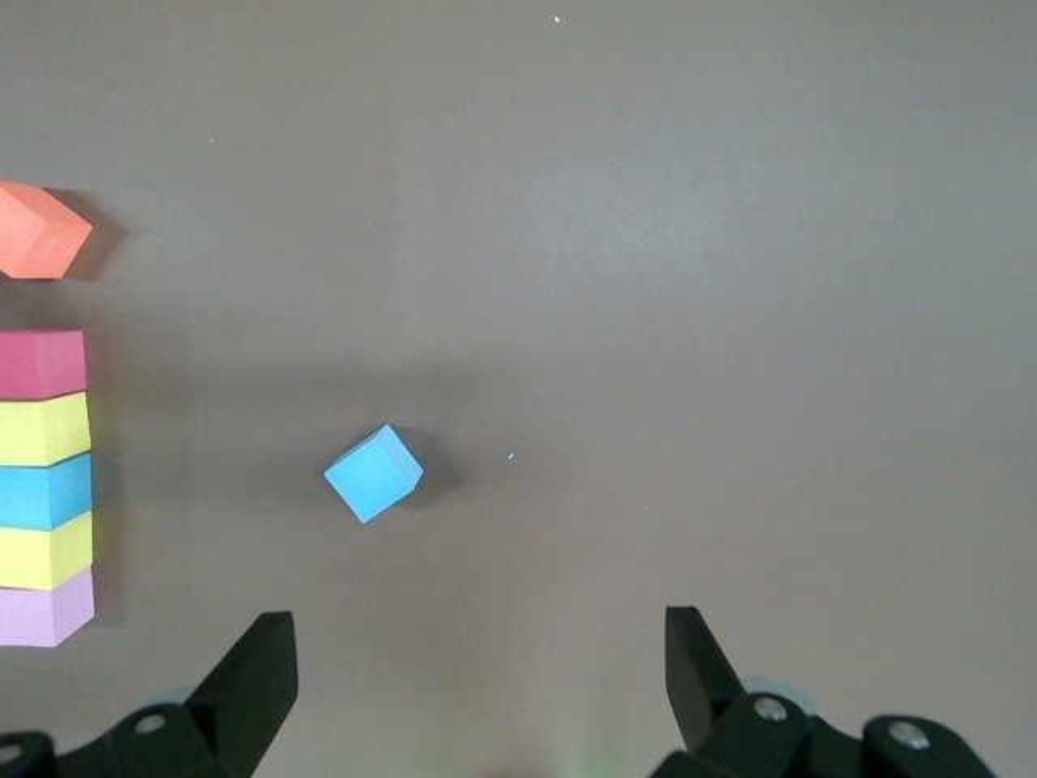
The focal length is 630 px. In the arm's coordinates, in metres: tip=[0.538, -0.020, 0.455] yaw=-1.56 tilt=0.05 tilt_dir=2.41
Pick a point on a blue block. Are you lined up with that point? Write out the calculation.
Blue block: at (376, 474)
Where the gripper would land: (523, 379)
Gap right in the picture ≈ -0.134 m
Gap up in the picture ≈ -0.079 m
Picture right, in the arm's axes = (cos(yaw), sin(yaw)) = (cos(-1.56), sin(-1.56)) = (0.011, -1.000)
Picture up, in the arm's axes = (-sin(yaw), cos(yaw)) = (1.000, 0.011)
Move = gap right × picture right + gap up × picture up = -0.134 × (0.011, -1.000) + (-0.079) × (1.000, 0.011) = (-0.080, 0.133) m
New position = tip + move = (0.538, -0.020) + (-0.080, 0.133) = (0.458, 0.113) m
Distance to move = √((-0.080)² + 0.133²) = 0.155 m
Lined up (within 0.02 m)? 0.155 ≥ 0.02, so no
